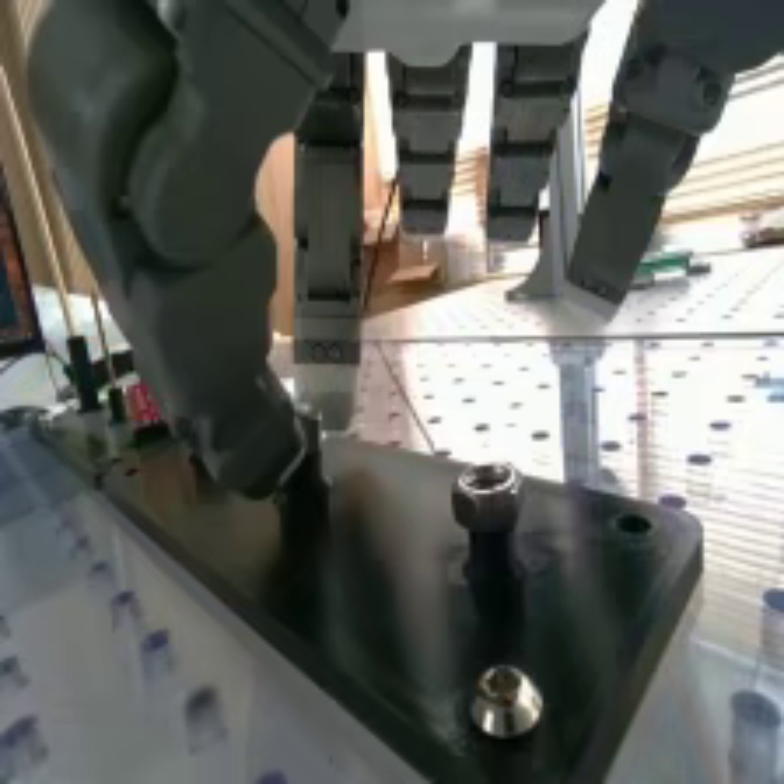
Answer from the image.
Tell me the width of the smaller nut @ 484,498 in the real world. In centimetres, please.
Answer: About 1.2 centimetres, judging by the image.
